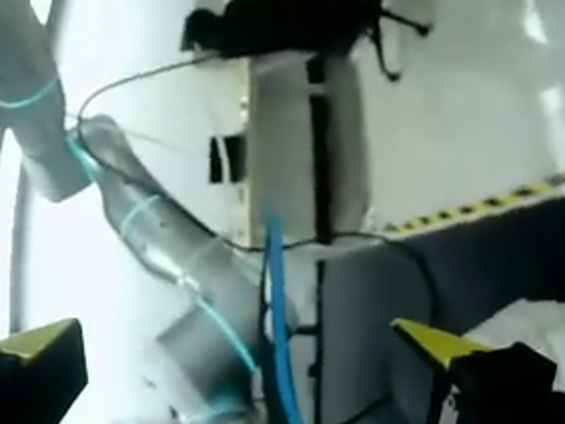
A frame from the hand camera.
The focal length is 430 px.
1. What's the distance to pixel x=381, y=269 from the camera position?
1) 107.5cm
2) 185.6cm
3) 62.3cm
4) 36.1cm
3) 62.3cm
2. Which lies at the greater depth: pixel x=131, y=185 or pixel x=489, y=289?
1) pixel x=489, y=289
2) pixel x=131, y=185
2) pixel x=131, y=185
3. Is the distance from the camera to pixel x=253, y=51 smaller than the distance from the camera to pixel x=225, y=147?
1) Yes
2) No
1) Yes
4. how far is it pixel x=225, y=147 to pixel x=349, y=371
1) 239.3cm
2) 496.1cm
1) 239.3cm
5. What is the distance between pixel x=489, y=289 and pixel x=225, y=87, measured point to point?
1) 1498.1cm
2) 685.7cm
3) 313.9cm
3) 313.9cm
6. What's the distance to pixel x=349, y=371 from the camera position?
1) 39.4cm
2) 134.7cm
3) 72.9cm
3) 72.9cm
